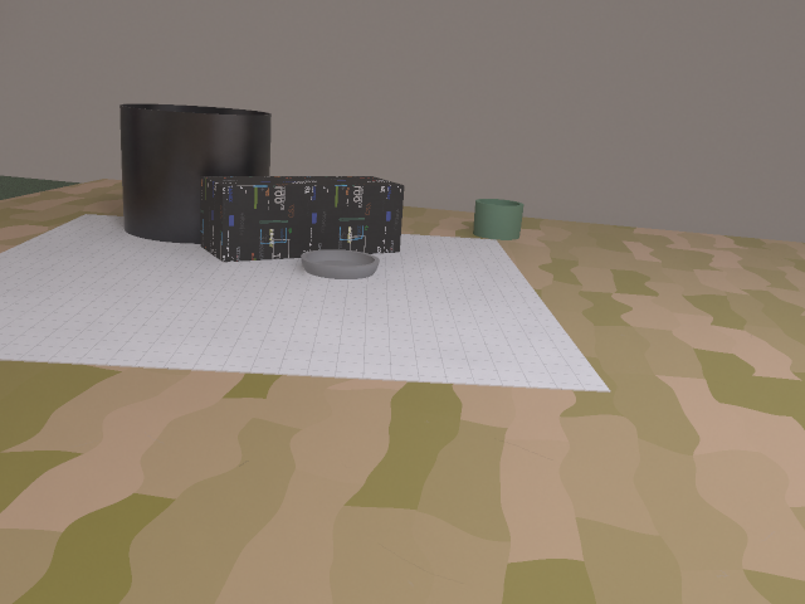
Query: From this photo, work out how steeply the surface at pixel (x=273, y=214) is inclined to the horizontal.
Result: approx. 90 degrees
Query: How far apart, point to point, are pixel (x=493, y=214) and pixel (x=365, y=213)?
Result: approx. 18.3 cm
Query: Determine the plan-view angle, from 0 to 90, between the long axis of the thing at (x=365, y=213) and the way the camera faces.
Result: approx. 58 degrees
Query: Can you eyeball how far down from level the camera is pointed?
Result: approx. 16 degrees
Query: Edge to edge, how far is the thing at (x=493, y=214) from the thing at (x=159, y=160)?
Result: approx. 22.6 cm
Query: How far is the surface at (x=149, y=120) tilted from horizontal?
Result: approx. 90 degrees
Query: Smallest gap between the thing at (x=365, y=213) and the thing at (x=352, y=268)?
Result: approx. 1.9 cm
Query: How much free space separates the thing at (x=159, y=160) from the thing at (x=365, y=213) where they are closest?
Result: approx. 1.1 cm
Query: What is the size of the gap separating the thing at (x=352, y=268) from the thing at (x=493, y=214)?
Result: approx. 21.2 cm
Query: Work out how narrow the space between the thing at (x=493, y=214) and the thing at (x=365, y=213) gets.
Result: approx. 13.2 cm
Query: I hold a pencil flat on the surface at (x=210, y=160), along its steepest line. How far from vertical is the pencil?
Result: approx. 0 degrees
